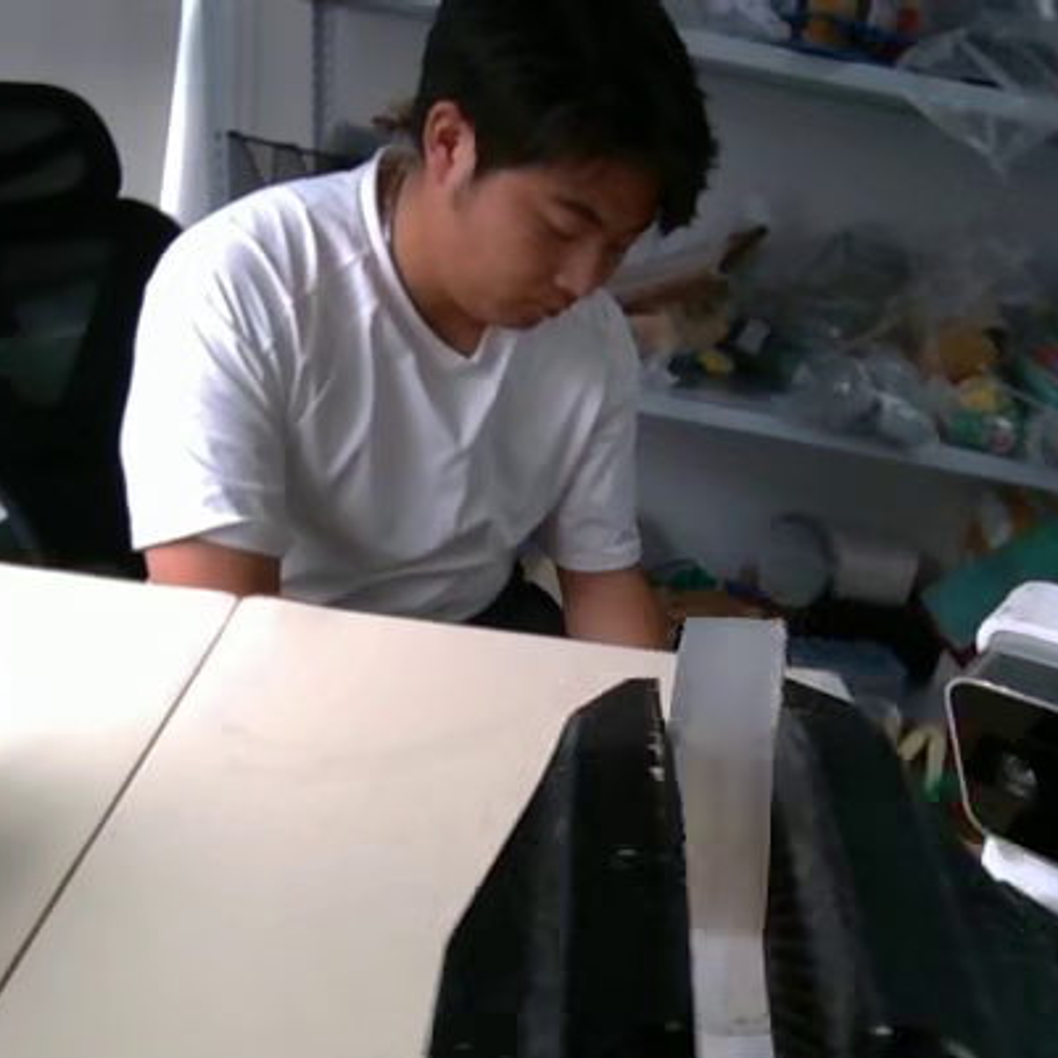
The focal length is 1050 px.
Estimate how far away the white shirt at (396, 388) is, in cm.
94.5
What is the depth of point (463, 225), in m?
0.781
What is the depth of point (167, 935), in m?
0.387
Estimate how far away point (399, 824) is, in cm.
47.3
